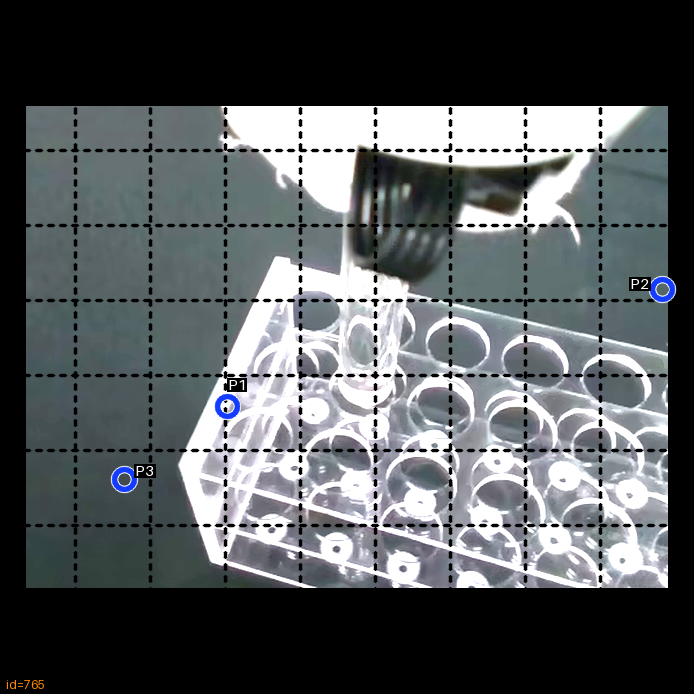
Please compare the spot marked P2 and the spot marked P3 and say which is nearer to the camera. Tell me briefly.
The spot marked P3, I think.
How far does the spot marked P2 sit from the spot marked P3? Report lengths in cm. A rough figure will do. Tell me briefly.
Roughly 23 cm in a straight line.
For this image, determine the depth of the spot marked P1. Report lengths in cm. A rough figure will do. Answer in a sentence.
It's roughly 23 cm from the lens.
